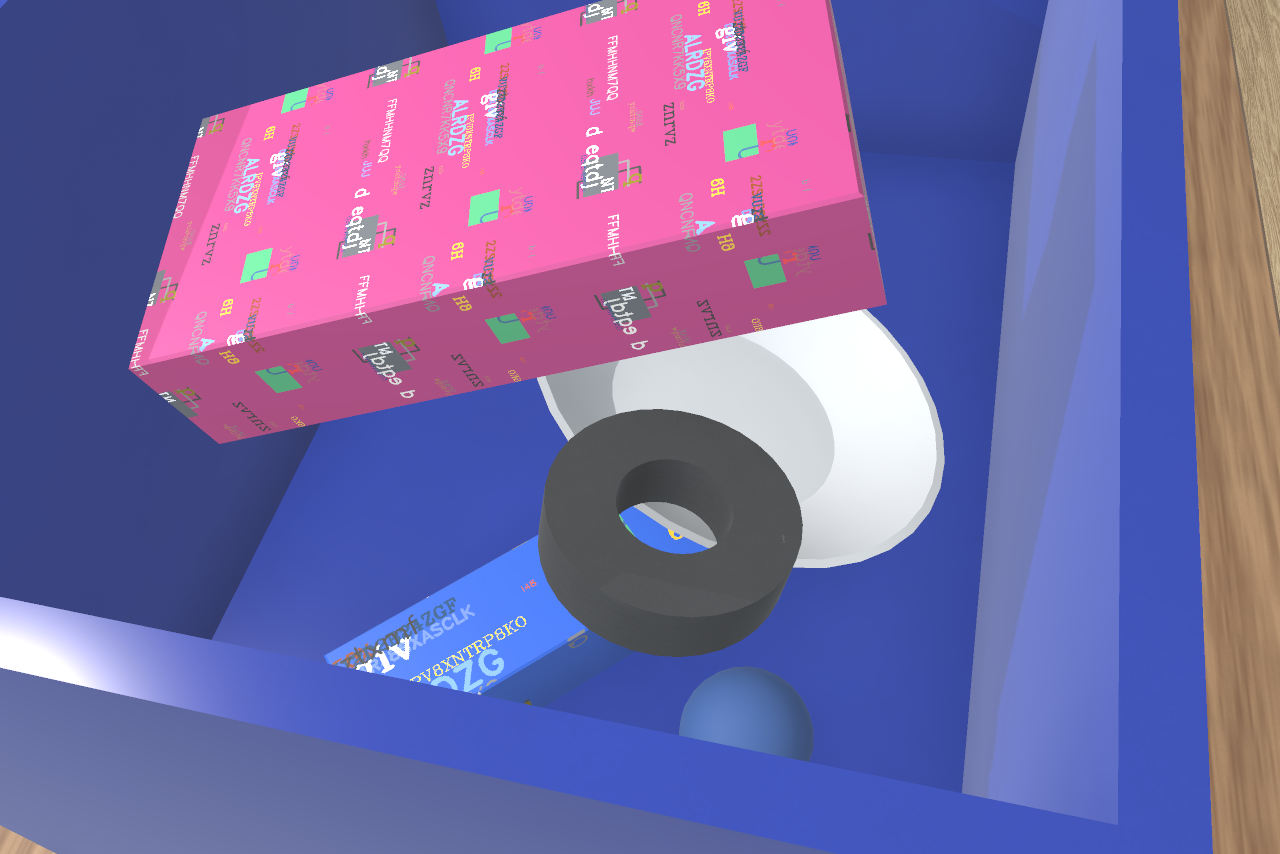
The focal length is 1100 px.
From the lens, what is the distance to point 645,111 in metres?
0.251

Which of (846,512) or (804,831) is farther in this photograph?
(846,512)

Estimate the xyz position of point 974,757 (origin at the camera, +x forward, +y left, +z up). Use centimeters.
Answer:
(33.1, -10.1, -9.9)

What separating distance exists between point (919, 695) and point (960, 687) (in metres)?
0.014

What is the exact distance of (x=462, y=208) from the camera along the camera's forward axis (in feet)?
0.830

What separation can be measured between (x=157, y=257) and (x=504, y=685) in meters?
0.181

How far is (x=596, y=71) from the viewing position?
0.866ft

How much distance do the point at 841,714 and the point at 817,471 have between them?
83 mm

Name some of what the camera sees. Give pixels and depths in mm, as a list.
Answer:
- box [512, 214]: 246 mm

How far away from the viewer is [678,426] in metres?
0.314

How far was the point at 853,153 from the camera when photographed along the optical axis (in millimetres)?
224

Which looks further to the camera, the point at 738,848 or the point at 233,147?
the point at 233,147

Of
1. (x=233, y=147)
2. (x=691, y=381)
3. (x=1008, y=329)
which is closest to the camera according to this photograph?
(x=233, y=147)

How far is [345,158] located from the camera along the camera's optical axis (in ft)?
0.909

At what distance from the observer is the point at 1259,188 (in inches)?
69.05

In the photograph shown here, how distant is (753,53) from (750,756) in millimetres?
164

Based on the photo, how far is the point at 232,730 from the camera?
16.9 centimetres

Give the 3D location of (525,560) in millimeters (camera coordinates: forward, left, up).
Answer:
(384, 40, -47)
